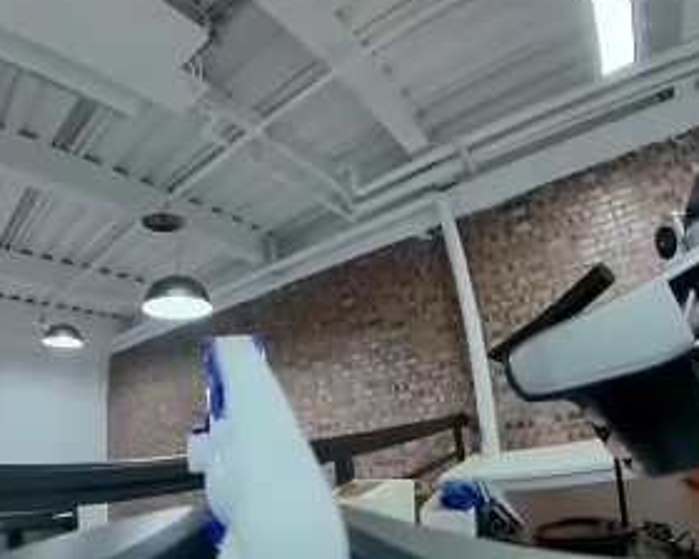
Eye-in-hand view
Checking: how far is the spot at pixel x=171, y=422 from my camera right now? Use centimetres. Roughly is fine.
387
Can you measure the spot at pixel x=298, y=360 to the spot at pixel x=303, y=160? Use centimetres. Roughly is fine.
176
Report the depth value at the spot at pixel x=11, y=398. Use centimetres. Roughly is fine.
313
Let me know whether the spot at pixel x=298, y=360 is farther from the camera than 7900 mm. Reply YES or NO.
NO.
